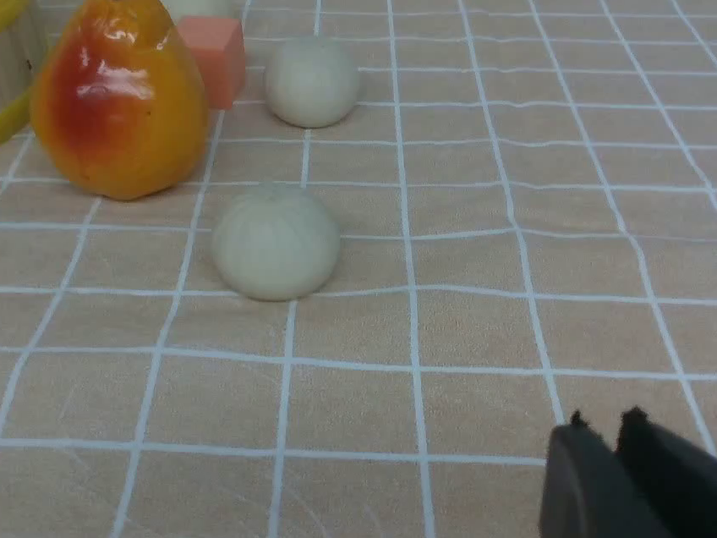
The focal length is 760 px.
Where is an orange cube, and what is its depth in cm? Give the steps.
Location: (212, 35)
Edges: (204, 16), (238, 94)
Size in pixels = √((238 − 204)² + (94 − 16)²) = 85 px
Actual size ≈ 4.6 cm
Depth = focal length × actual size / size in pixels = 760 × 4.6 / 85 = 41.1 cm
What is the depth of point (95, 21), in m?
0.32
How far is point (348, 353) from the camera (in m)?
0.29
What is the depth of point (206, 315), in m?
0.31
